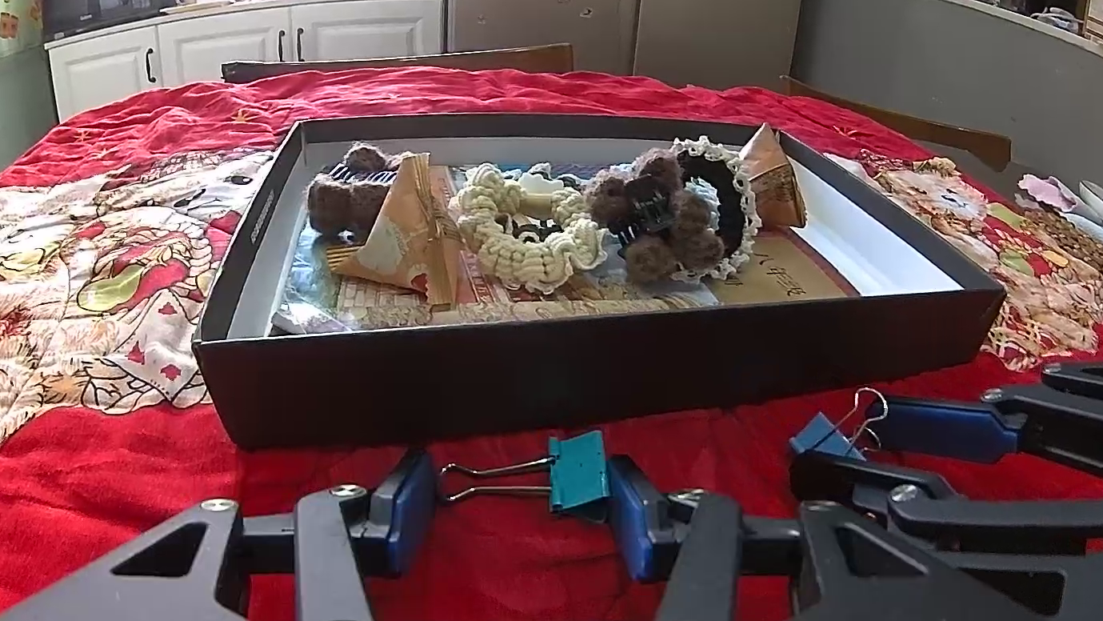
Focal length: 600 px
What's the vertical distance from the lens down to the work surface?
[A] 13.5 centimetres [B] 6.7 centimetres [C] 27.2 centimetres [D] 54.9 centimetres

[A] 13.5 centimetres

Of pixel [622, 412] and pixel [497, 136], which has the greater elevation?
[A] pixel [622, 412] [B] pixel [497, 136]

[B] pixel [497, 136]

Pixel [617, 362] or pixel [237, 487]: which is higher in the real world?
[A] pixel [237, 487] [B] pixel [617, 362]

[B] pixel [617, 362]

